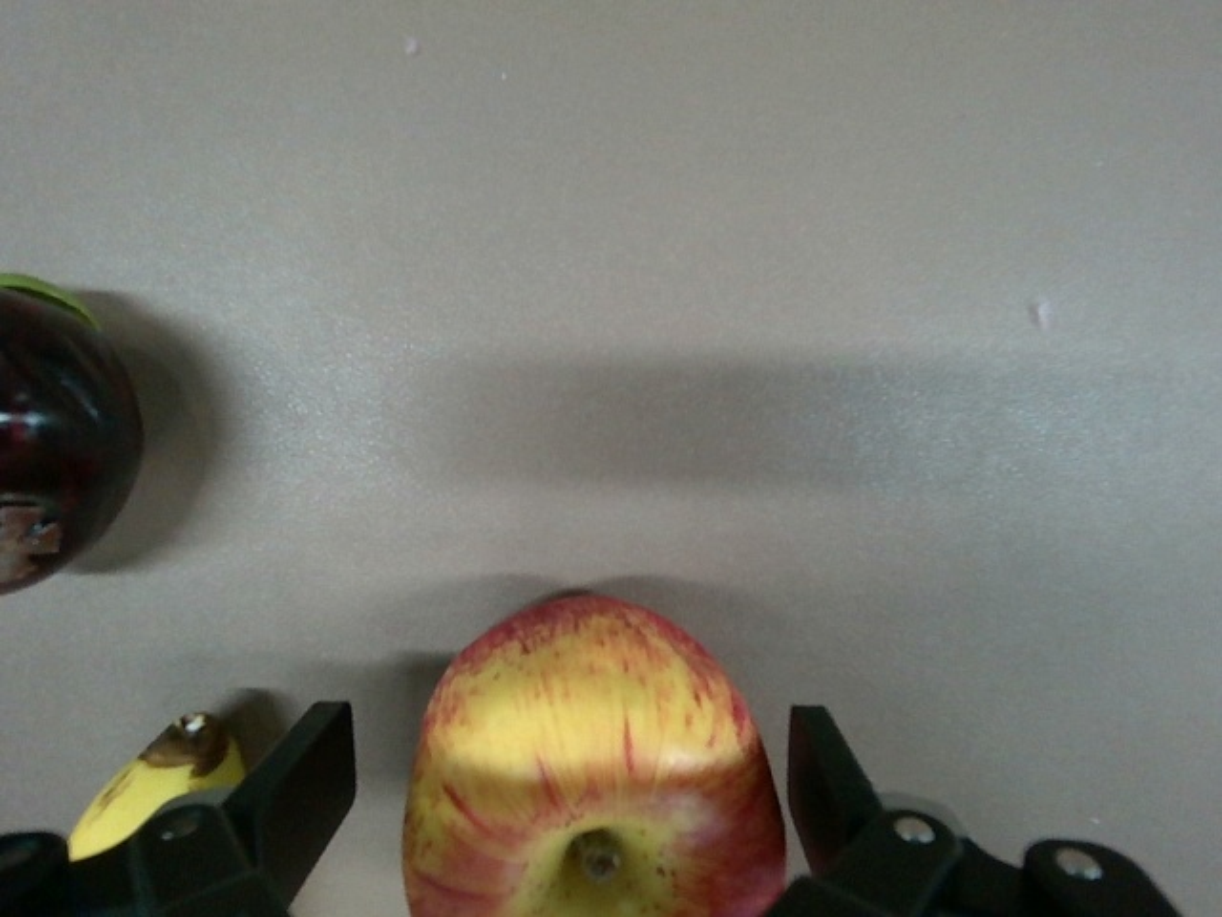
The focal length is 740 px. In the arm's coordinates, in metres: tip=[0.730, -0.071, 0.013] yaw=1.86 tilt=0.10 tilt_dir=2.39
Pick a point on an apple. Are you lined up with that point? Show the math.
Apple: pixel (594, 765)
Spot straight below the gripper: (570, 746)
Offset right in the picture ≈ 0.003 m
Offset up in the picture ≈ 0.017 m (measured in the arm's xy plane; from this camera angle, the point appears below the landing spot)
Picture right, in the arm's axes = (cos(yaw), sin(yaw)) = (cos(1.86), sin(1.86)) = (-0.285, 0.958)
Picture up, in the arm's axes = (-sin(yaw), cos(yaw)) = (-0.958, -0.285)
Move = offset right · picture right + offset up · picture up = 0.003 · (-0.285, 0.958) + 0.017 · (-0.958, -0.285) = (-0.017, -0.002) m
Goal = tip + move = (0.730, -0.071) + (-0.017, -0.002) = (0.713, -0.073) m
Distance to move = √((-0.017)² + (-0.002)²) = 0.017 m
Lined up (within 0.02 m)? 0.017 < 0.02, so yes
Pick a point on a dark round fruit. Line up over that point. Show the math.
Dark round fruit: pixel (48, 459)
Spot straight below the gripper: (570, 746)
Offset right in the picture ≈ -0.092 m
Offset up in the picture ≈ 0.066 m
Picture right, in the arm's axes = (cos(yaw), sin(yaw)) = (cos(1.86), sin(1.86)) = (-0.285, 0.958)
Picture up, in the arm's axes = (-sin(yaw), cos(yaw)) = (-0.958, -0.285)
Move = offset right · picture right + offset up · picture up = -0.092 · (-0.285, 0.958) + 0.066 · (-0.958, -0.285) = (-0.037, -0.107) m
Goal = tip + move = (0.730, -0.071) + (-0.037, -0.107) = (0.693, -0.178) m
Distance to move = √((-0.037)² + (-0.107)²) = 0.113 m
Already lined up (within 0.02 m)? 0.113 ≥ 0.02, so no
